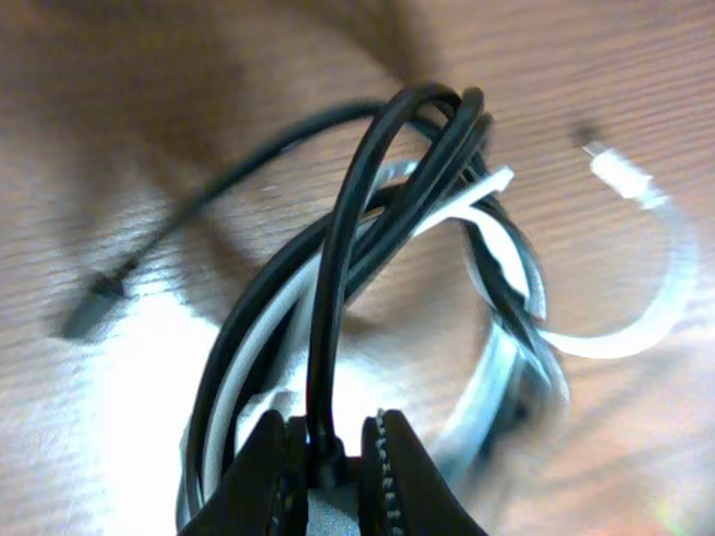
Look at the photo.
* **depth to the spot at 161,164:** 13.8 cm
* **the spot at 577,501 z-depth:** 26.2 cm
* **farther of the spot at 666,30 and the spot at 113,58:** the spot at 666,30
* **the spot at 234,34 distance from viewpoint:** 13.4 cm
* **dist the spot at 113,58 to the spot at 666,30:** 19.1 cm
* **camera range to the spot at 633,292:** 22.3 cm
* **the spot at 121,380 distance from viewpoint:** 15.5 cm
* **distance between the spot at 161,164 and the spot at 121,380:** 7.2 cm
